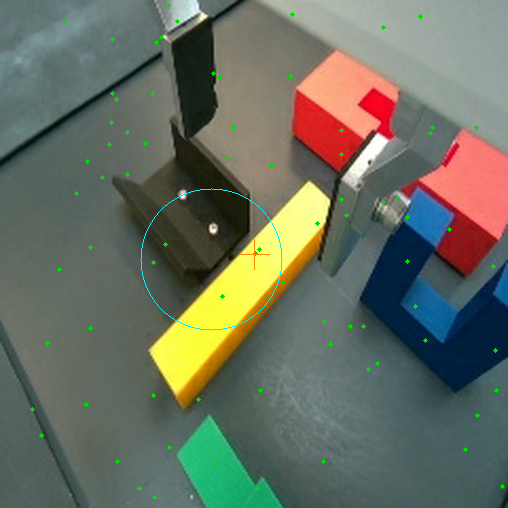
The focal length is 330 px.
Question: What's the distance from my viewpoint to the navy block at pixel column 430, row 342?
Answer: 28.4 cm

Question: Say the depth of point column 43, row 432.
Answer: 26.3 cm

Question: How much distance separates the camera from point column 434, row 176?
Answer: 32.4 cm

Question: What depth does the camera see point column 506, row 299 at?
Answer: 21.9 cm

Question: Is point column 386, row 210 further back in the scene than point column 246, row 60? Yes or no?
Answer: no

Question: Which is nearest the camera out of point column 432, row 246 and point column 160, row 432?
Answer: point column 432, row 246

